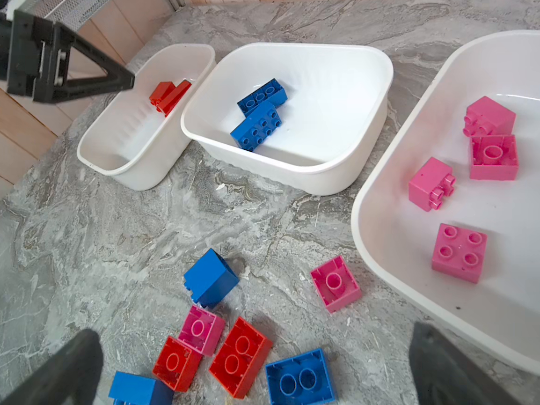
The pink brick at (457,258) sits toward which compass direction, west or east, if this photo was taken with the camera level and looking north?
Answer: east
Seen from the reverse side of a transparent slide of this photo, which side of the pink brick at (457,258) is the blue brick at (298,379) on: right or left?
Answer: right
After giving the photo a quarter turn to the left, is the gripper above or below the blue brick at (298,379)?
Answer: below
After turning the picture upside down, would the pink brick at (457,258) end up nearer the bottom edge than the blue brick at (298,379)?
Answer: yes
